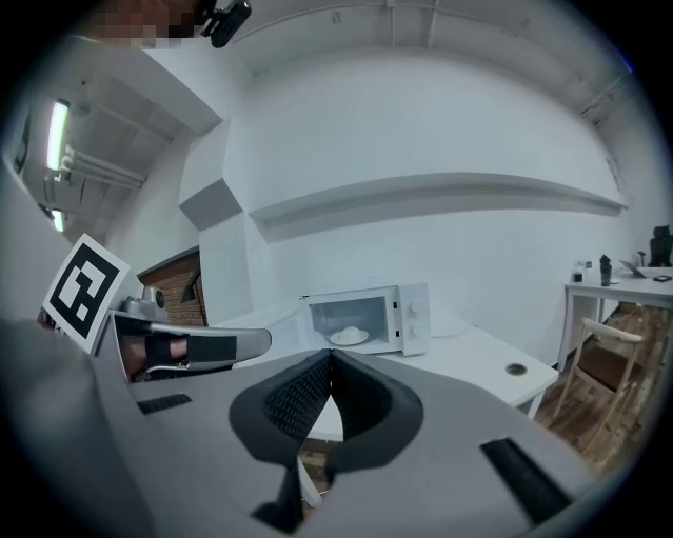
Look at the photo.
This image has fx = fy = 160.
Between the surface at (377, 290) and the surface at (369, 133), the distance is 76 cm.
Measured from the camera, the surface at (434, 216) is 74 cm away.
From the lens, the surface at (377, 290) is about 51 cm away.
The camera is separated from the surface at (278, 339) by 39 cm.
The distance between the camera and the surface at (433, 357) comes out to 44 cm.
